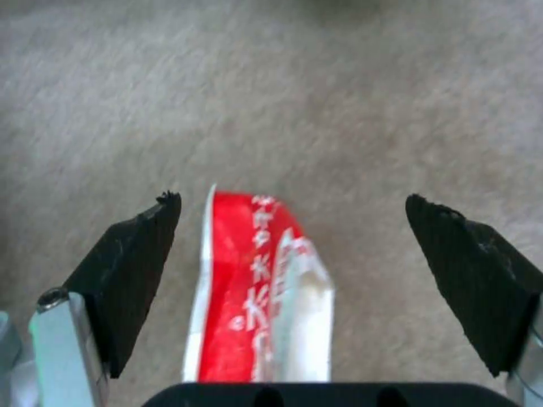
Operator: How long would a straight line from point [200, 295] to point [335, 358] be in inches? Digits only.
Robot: 3.9
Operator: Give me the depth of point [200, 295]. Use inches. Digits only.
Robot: 7.5
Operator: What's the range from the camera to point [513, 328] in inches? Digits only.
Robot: 2.8
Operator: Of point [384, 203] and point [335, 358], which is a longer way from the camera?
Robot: point [384, 203]
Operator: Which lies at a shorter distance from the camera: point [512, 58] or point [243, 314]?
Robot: point [243, 314]
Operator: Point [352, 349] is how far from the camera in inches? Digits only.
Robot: 7.6
